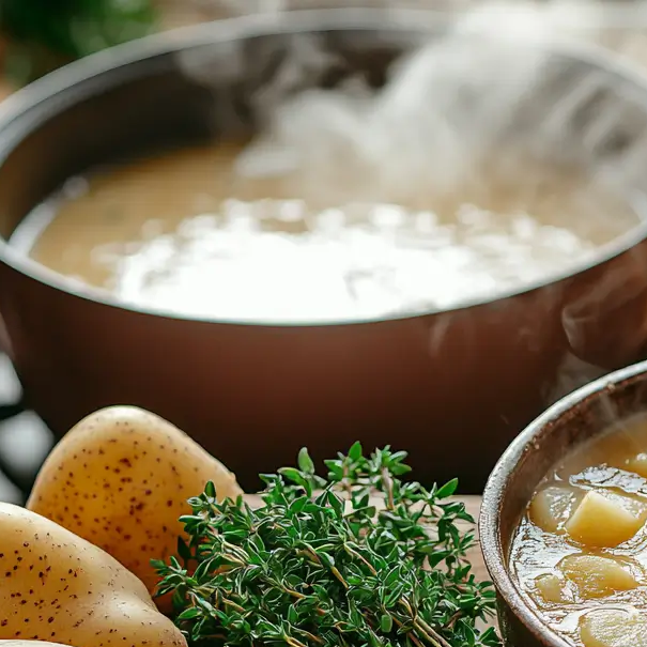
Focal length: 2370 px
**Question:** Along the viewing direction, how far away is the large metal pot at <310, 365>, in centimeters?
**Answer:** 79.5

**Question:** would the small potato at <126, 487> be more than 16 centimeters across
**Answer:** no

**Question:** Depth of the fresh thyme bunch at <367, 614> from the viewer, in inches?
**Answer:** 28.9

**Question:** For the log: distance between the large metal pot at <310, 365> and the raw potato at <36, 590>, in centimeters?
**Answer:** 13.6

